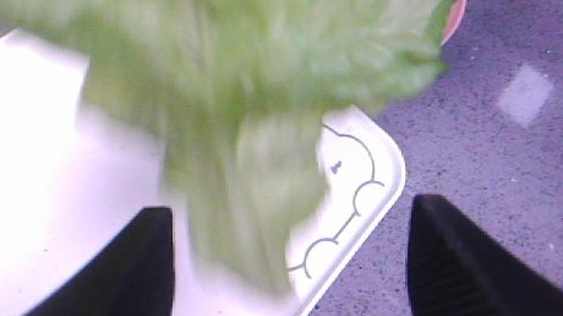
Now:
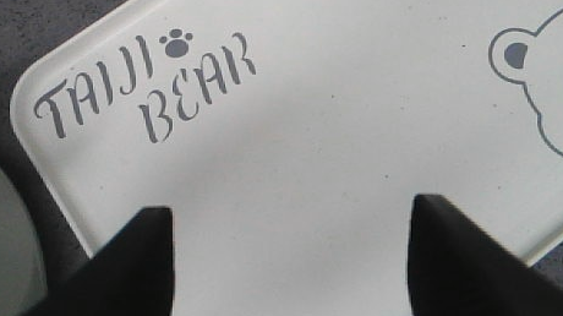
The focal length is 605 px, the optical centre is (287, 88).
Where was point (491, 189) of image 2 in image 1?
[212, 315]
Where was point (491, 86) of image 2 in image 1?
hidden
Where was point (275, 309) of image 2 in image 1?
out of view
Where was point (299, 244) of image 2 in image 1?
out of view
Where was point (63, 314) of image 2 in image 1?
on the gripper
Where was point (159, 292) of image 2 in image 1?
on the gripper
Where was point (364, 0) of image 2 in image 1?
[74, 147]
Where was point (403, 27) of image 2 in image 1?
[116, 169]
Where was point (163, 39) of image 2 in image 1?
out of view
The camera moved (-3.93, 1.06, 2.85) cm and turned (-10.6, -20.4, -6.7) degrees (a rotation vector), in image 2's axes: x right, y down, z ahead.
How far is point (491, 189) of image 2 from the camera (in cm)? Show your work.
In image 1: (212, 315)
Lens distortion: small
Without the rotation = (212, 315) rotated by (10.6, 20.4, 6.7) degrees = (410, 198)
Disparity in x = 410 - 491 = -81 px
Pixels from centre = 410 - 287 = 123 px
Depth = (focal length * move right - pixels from centre * move ahead) / disparity = (605 * (-3.93) - 123 * 2.85) / (-81) = (-2377.65 - 350.55) / (-81) = -2728.2 / (-81) = 33.7 cm
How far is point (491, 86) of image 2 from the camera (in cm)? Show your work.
In image 1: hidden, so can't triangulate
Depth by eye ~ 36.4 cm
